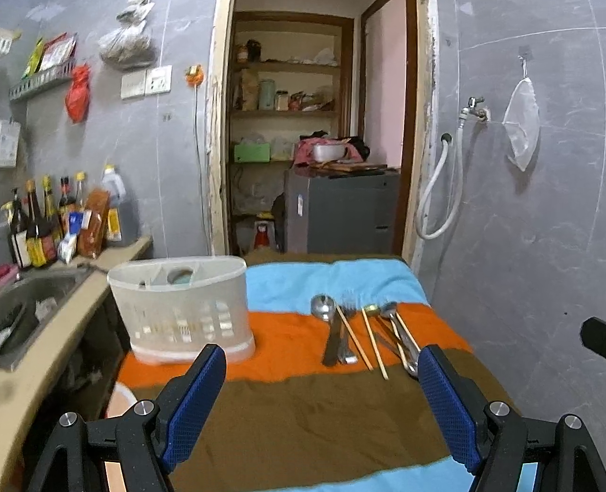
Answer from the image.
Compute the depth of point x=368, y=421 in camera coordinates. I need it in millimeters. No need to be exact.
259
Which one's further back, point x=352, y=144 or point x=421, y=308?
point x=352, y=144
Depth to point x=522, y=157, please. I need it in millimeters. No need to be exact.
577
